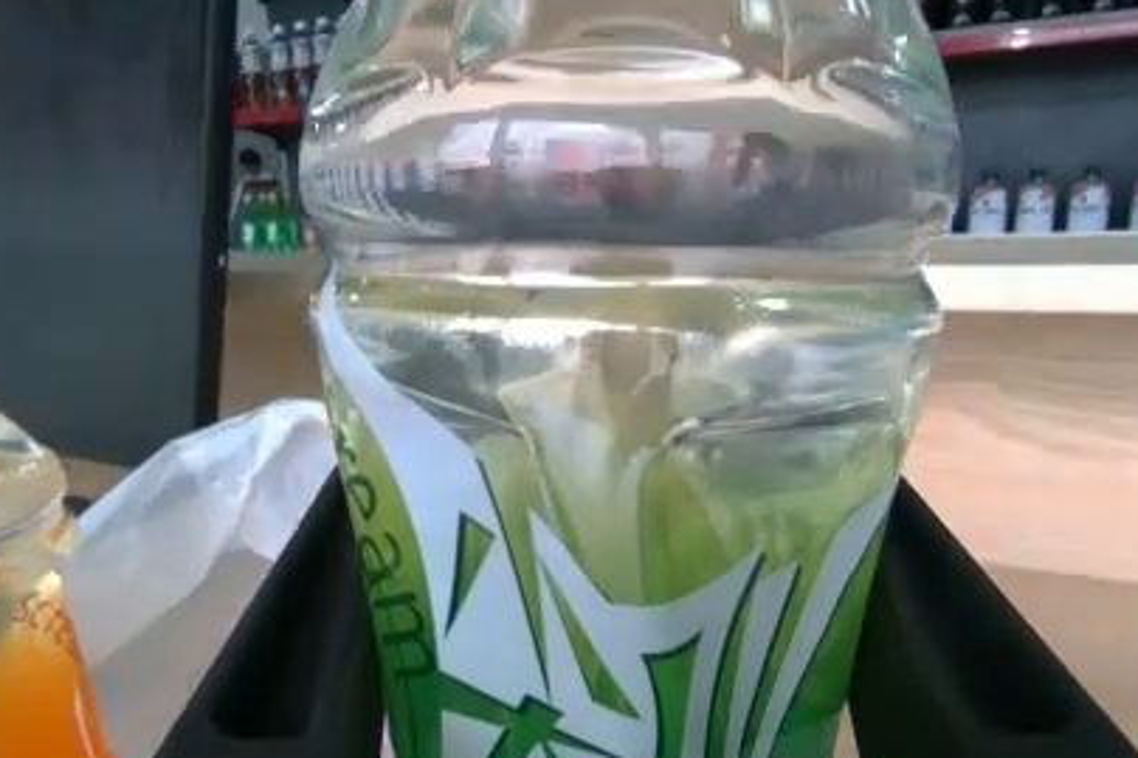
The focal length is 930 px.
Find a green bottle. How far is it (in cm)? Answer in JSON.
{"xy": [618, 553], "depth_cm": 7.8}
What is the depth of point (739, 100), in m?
0.072
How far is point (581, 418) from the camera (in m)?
0.074
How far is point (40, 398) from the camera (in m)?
0.453
